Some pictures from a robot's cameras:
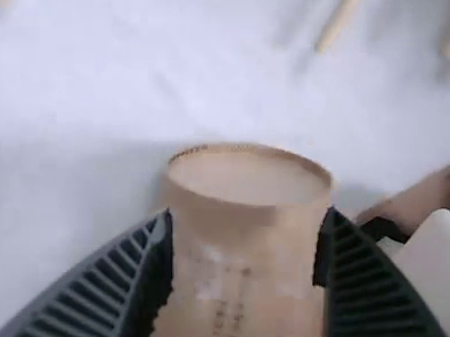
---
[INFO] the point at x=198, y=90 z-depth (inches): 6.9
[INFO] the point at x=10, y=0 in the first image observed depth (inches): 6.0
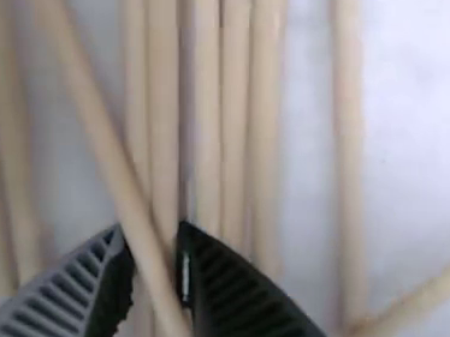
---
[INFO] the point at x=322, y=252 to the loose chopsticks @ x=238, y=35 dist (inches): 2.3
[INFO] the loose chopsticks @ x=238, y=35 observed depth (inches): 4.4
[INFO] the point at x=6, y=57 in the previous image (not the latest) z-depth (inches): 6.4
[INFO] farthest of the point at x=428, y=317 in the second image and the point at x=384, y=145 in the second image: point at x=428, y=317 in the second image
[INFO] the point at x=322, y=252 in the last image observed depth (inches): 5.5
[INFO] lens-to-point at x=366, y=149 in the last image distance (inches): 5.0
